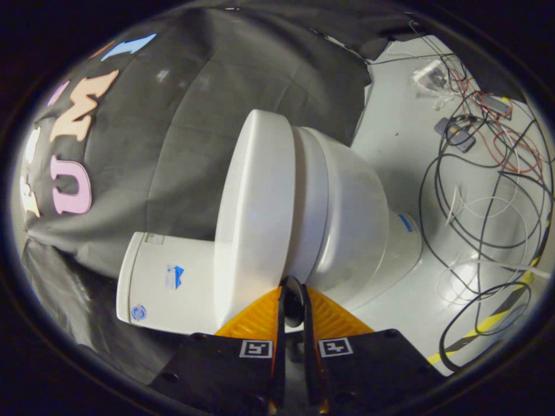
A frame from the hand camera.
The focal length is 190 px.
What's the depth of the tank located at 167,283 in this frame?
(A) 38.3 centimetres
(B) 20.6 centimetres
A

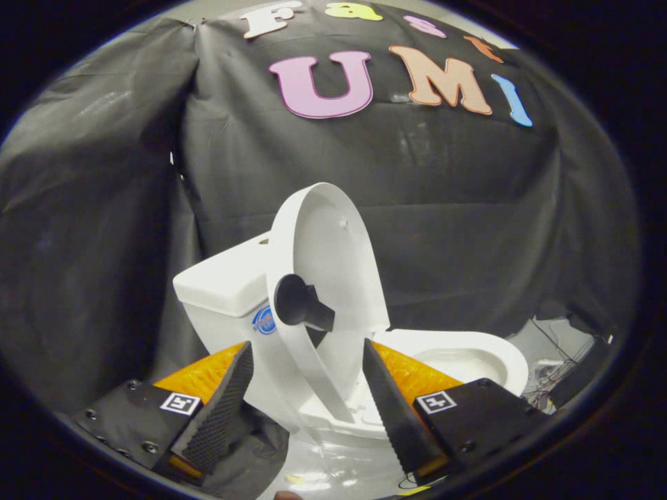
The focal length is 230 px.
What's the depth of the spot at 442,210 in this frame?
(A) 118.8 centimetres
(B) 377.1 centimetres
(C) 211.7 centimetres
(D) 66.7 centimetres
D

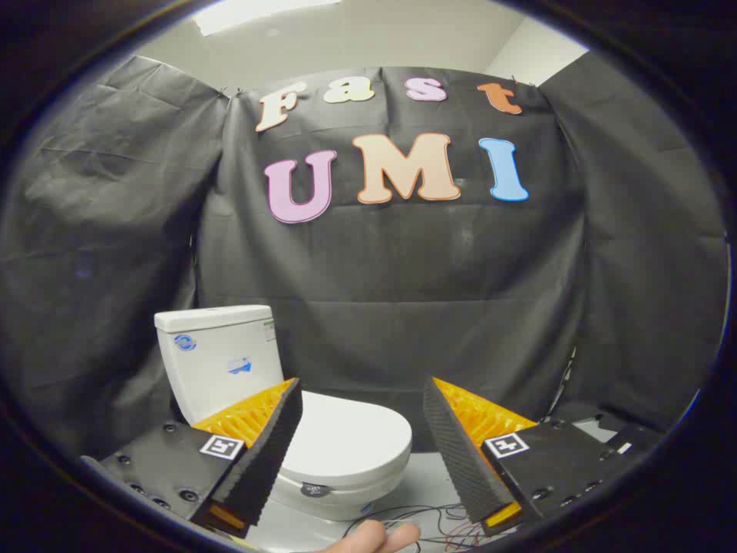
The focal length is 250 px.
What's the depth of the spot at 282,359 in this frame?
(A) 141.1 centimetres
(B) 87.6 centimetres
B

